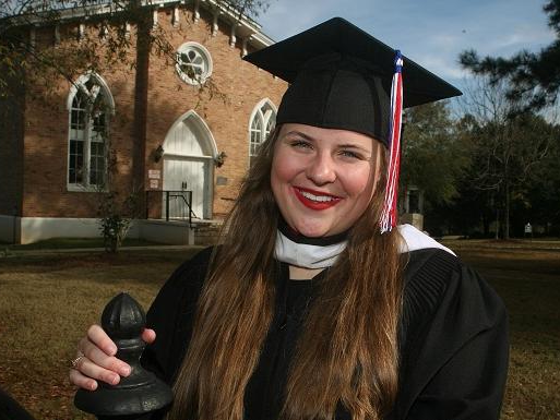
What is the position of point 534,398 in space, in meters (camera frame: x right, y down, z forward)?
(2.09, 1.56, 5.04)

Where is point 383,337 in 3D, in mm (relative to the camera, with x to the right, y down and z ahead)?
(266, 328, 1591)

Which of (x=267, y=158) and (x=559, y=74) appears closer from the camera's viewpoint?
(x=267, y=158)

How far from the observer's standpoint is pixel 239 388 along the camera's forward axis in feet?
5.63

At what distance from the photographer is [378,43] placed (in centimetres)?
203

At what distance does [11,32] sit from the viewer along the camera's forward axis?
8.24 meters

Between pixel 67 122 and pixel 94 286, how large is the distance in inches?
415

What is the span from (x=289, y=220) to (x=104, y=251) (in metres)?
15.4

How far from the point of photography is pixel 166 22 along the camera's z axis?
2136 centimetres

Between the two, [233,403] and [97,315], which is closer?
[233,403]

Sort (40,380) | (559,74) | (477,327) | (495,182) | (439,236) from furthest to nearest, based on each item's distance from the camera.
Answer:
1. (439,236)
2. (495,182)
3. (559,74)
4. (40,380)
5. (477,327)

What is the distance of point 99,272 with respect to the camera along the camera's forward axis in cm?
1282

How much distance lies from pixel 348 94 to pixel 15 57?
6287 mm

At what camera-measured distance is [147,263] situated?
47.1 ft

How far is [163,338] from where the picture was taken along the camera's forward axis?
198cm

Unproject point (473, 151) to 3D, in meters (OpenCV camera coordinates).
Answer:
(10.25, -3.13, 32.65)

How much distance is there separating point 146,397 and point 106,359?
127mm

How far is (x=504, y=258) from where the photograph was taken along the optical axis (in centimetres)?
1767

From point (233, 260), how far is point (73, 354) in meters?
5.03

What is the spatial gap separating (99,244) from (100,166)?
3.28 metres

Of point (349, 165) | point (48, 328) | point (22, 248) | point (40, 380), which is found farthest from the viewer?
point (22, 248)

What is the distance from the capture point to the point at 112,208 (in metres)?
15.8
